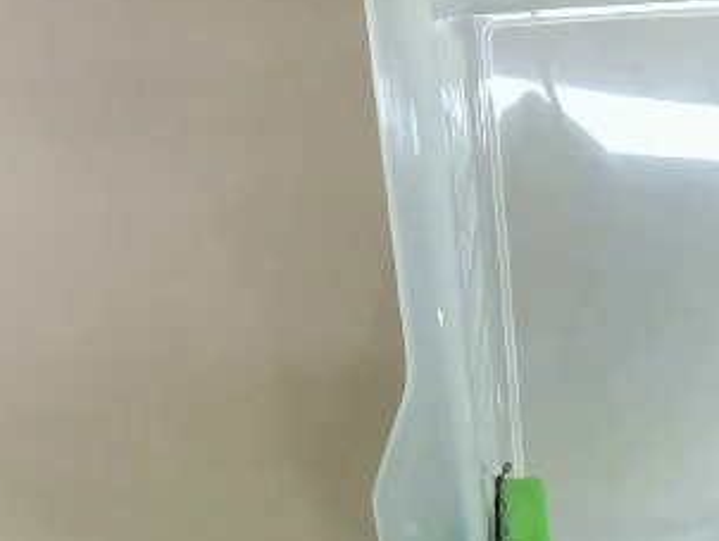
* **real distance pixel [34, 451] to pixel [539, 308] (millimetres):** 150
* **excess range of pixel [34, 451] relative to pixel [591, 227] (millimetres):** 59
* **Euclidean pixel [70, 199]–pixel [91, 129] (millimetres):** 19
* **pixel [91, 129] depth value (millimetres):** 205
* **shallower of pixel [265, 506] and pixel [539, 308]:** pixel [539, 308]
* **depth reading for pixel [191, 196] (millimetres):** 205
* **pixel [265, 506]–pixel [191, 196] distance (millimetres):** 85
